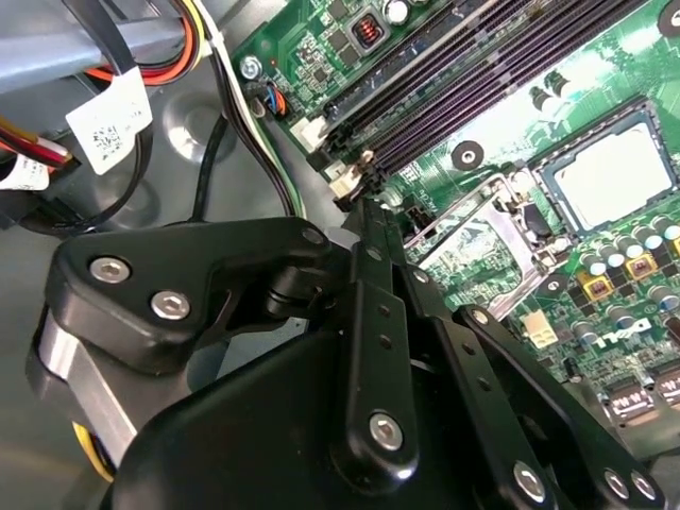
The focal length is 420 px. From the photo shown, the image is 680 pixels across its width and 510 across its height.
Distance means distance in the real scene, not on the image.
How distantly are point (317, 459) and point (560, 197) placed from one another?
143 millimetres

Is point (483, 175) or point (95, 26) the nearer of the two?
point (95, 26)

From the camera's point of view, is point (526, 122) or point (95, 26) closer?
point (95, 26)

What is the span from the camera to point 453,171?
0.538 feet

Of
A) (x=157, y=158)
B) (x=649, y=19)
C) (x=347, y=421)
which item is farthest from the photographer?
(x=157, y=158)

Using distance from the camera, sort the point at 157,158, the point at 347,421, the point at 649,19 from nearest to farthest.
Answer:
the point at 347,421 → the point at 649,19 → the point at 157,158

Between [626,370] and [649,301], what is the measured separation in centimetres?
4.5

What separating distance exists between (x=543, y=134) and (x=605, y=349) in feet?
0.394

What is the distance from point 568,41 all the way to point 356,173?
80 mm

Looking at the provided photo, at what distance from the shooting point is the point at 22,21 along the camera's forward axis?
0.072 metres

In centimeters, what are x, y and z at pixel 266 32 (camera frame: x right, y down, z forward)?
(-2.5, -7.5, 14.2)

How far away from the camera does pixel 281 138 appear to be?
0.168 m

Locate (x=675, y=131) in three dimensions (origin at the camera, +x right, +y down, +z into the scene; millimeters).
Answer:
(121, -44, 150)

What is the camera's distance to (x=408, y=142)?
154 mm

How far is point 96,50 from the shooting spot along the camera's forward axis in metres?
0.084

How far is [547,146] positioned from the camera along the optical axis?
0.156 metres

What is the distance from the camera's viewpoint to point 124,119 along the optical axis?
0.088m

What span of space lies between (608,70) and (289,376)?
14.7 centimetres

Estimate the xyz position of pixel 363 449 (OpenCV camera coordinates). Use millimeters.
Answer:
(4, 28, 60)

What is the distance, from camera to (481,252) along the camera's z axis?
0.597ft

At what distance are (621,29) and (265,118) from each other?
0.124 m

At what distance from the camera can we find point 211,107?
168 mm

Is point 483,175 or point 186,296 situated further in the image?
point 483,175
